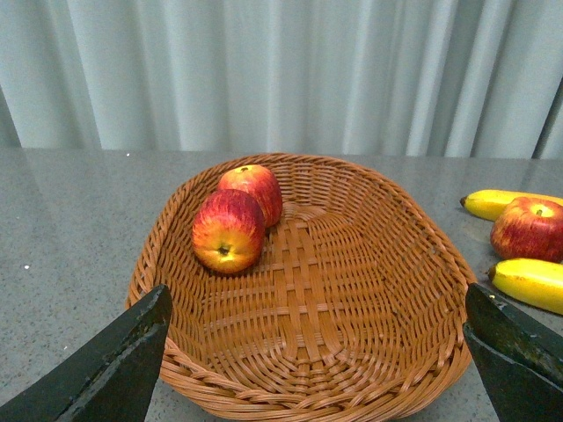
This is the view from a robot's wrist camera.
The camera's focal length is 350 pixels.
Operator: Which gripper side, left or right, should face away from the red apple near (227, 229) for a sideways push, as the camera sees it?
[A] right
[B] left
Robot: [A]
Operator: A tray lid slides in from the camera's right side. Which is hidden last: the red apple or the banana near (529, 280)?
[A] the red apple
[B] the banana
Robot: [A]
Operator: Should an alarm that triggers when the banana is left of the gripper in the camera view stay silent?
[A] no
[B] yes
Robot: [B]
